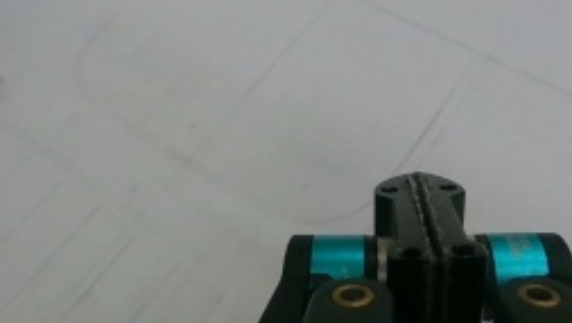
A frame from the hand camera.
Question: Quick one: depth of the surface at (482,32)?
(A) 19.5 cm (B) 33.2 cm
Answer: (A)

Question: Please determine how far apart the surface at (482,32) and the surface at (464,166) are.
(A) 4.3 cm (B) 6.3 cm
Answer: (B)

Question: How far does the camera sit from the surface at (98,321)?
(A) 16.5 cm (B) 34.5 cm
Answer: (A)

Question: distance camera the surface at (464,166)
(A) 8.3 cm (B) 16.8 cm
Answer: (B)

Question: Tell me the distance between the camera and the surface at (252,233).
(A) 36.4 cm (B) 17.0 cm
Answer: (B)

